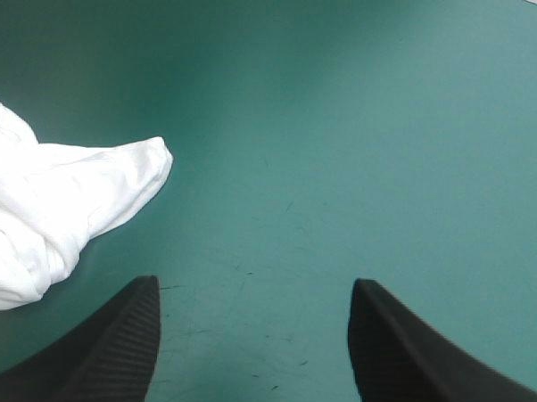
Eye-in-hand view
In the wrist camera image, does the smooth teal-green table cover at <351, 140> need to be moved right or left to be at the white cloth at <40, 200>?
left
Does a forward translation of 70 centimeters leave the gripper's fingertips short of the point level with the smooth teal-green table cover at <351, 140>? Answer yes or no.
no
